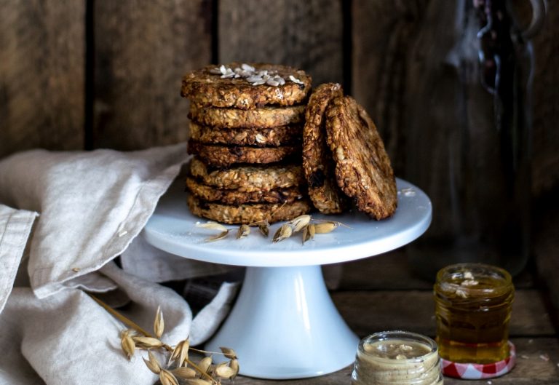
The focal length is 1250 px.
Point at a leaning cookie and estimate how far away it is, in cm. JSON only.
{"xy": [320, 153], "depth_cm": 69.7}
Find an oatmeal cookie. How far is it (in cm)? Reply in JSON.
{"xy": [246, 86], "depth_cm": 69.5}
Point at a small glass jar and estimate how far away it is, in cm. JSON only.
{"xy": [473, 313], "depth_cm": 70.8}
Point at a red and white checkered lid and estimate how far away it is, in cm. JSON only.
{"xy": [480, 367], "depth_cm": 70.8}
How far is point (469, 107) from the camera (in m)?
0.830
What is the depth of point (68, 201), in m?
0.736
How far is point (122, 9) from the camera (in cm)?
87.8
